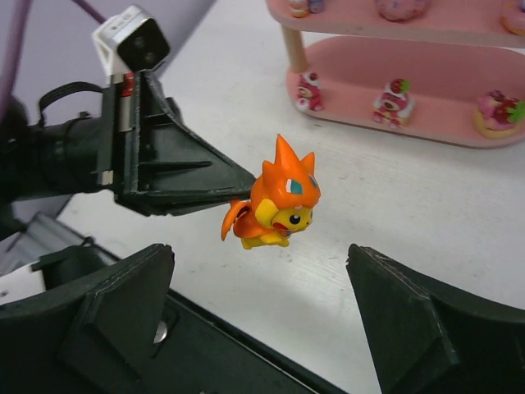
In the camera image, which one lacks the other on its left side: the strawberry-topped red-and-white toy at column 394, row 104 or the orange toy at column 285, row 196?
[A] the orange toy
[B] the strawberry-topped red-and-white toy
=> A
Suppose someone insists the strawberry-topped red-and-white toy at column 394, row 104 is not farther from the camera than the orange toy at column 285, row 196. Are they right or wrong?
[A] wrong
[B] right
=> A
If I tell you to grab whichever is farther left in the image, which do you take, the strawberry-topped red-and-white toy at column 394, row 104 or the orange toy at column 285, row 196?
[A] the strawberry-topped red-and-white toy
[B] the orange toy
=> B
